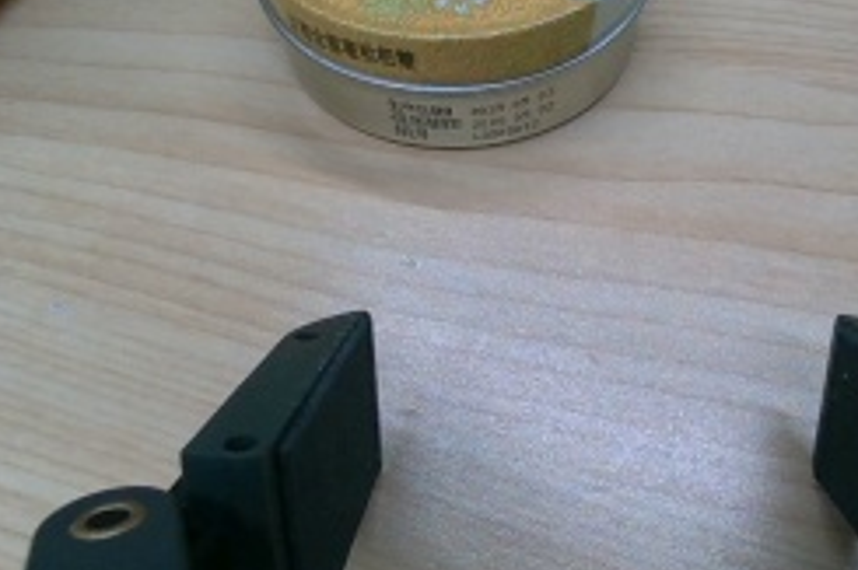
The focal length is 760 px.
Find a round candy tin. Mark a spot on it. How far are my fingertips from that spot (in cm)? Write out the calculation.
Where the fingertips would meet: at (598, 386), depth ≈ 11.2 cm
Round candy tin: at (453, 22), depth ≈ 11.7 cm
Forward = object depth - fingertip depth = 11.7 - 11.2 = 0.5 cm
Right of the fingertips ≈ -2.2 cm
Down from the fingertips ≈ -5.6 cm
Distance = sqrt(forward^2 + right^2 + down^2) = sqrt(0.5^2 + (-2.2)^2 + (-5.6)^2) = 6.0 cm
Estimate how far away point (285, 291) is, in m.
0.12
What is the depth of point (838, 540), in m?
0.10
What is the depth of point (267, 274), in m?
0.12
